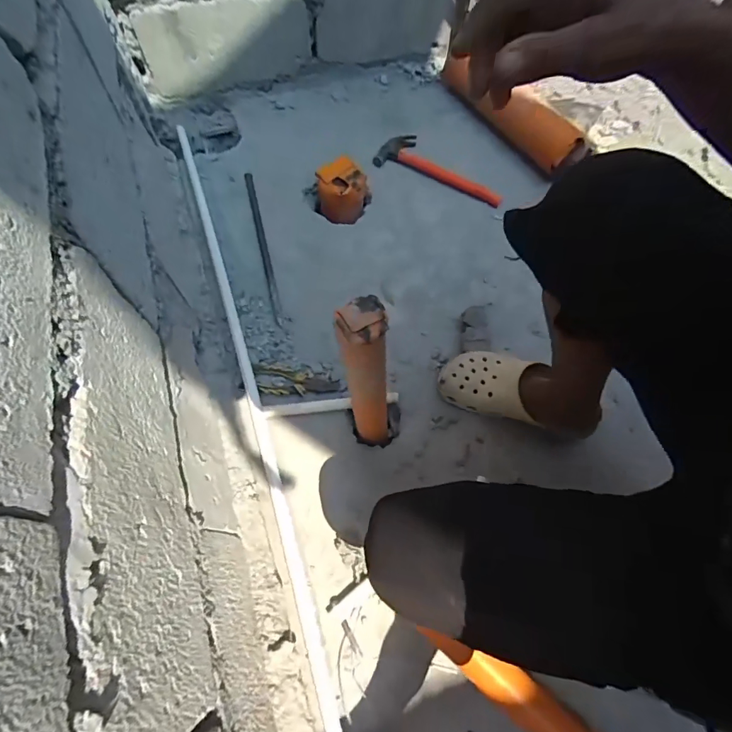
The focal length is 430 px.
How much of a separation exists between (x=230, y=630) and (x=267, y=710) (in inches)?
5.63

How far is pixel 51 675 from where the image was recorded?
210mm

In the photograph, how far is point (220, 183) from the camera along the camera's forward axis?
1.025 metres

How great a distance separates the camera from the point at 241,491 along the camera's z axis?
669 millimetres

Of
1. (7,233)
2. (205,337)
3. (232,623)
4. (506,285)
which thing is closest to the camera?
(7,233)

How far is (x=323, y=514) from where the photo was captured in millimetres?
738

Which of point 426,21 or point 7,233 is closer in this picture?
point 7,233

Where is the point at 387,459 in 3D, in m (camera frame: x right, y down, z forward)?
(0.039, 0.169, 0.783)

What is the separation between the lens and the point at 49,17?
48.9cm

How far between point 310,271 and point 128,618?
732 mm

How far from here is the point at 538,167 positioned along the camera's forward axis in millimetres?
998

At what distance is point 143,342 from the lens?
0.475 metres

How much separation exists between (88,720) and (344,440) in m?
0.579

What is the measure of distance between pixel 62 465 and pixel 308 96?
1124mm

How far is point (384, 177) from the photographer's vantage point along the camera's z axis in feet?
3.402

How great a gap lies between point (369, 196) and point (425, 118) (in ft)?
1.011

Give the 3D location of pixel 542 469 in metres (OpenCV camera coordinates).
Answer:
(0.299, 0.175, 0.734)

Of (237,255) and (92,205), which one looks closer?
(92,205)

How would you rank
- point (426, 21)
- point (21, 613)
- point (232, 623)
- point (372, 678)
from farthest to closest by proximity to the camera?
point (426, 21) → point (372, 678) → point (232, 623) → point (21, 613)

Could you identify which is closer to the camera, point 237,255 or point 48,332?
point 48,332

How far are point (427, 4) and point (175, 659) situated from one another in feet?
4.381

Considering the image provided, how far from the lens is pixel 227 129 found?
3.643ft

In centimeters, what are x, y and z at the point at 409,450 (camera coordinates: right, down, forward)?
(7.8, 15.3, 78.5)
